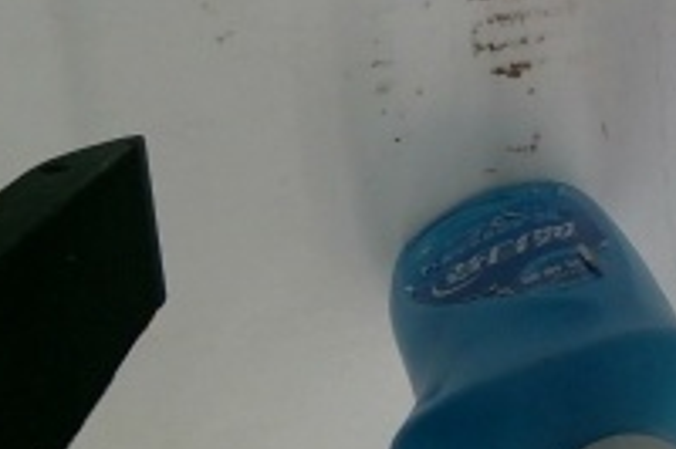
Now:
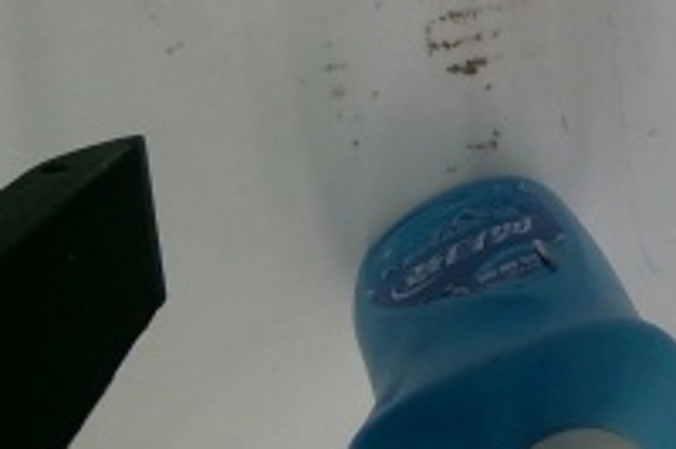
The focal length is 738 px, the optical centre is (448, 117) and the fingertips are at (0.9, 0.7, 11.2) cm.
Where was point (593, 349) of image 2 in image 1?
[641, 355]
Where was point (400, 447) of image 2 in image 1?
[447, 444]
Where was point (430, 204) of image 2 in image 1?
[469, 204]
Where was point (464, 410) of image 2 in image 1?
[512, 410]
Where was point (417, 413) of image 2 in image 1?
[463, 411]
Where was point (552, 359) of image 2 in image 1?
[600, 364]
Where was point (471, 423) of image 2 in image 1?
[519, 424]
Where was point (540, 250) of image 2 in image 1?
[584, 255]
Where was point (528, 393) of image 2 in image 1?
[577, 396]
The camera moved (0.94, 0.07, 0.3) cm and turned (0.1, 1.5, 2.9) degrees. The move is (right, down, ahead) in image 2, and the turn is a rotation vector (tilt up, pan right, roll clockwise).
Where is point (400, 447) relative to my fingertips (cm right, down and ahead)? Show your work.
Same point in image 1: (447, 444)
Lens distortion: small
Corrected for the turn = (447, 444) rotated by (-0.1, -1.5, -2.9) degrees = (444, 446)
Disparity in x = 444 - 400 = 44 px
Pixels from centre = 444 - 448 = -4 px
Depth = (focal length × move right - pixels from centre × move ahead) / disparity = (738 × 0.94 - (-4) × 0.3) / 44 = (693.72 - (-1.2)) / 44 = 694.92 / 44 = 15.8 cm
Right of the camera = (x - centre x) × depth / focal length = (400 - 448) × 15.8 / 738 = -1.0 cm
Down from the camera = (y - centre y) × depth / focal length = (447 - 117) × 15.8 / 738 = 7.1 cm
Offset = (right, down, depth) - fingertips = (-1.0, 7.1, 15.8) - (0.9, 0.7, 11.2) = (-1.9, 6.4, 4.6) cm
If I closed now, would that point be between the fingertips? no
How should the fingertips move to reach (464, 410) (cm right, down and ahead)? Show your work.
Same point in image 1: (512, 410)
Lens distortion: small
Corrected for the turn = (512, 410) rotated by (-0.1, -1.5, -2.9) degrees = (507, 408)
Disparity in x = 507 - 464 = 43 px
Pixels from centre = 507 - 448 = 59 px
Depth = (focal length × move right - pixels from centre × move ahead) / disparity = (738 × 0.94 - 59 × 0.3) / 43 = (693.72 - 17.7) / 43 = 676.02 / 43 = 15.7 cm
Right of the camera = (x - centre x) × depth / focal length = (464 - 448) × 15.7 / 738 = 0.3 cm
Down from the camera = (y - centre y) × depth / focal length = (410 - 117) × 15.7 / 738 = 6.2 cm
Offset = (right, down, depth) - fingertips = (0.3, 6.2, 15.7) - (0.9, 0.7, 11.2) = (-0.6, 5.5, 4.5) cm
If I closed now, would that point be between the fingertips? no
